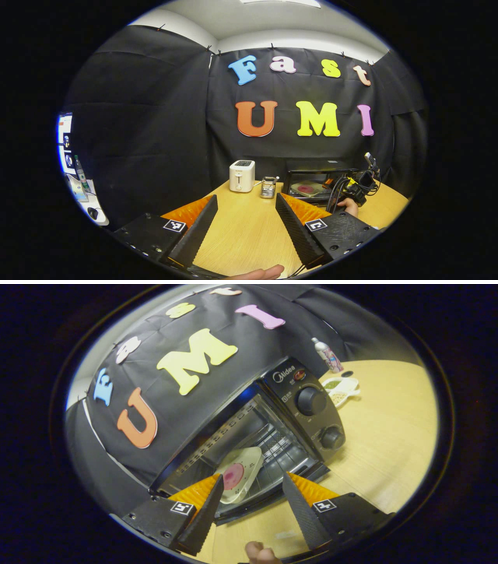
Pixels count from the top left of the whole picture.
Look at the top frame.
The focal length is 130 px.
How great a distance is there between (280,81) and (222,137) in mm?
686

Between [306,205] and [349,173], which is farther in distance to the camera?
[349,173]

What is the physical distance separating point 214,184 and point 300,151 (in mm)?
759

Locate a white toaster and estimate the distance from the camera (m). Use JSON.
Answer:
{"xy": [241, 175], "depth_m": 0.600}

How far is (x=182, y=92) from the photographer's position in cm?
69.2

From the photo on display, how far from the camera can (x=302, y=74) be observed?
2.666 ft

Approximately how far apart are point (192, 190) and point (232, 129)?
1.967ft

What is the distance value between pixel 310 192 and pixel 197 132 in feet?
2.638

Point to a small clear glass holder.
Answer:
(268, 187)

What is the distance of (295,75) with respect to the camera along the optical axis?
32.43 inches

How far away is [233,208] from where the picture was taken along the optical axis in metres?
0.439

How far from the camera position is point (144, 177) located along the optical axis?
1.625 feet

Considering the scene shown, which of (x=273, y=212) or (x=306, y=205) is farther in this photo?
(x=273, y=212)

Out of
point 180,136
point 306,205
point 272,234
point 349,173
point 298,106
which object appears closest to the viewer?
point 306,205

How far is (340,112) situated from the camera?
2.375 ft

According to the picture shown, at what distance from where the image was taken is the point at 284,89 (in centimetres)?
85.4

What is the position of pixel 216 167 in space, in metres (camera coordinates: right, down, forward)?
(-0.256, 0.233, 0.977)

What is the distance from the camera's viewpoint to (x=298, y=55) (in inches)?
31.66

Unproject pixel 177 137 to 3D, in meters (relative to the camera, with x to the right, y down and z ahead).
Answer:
(-0.438, -0.035, 0.693)
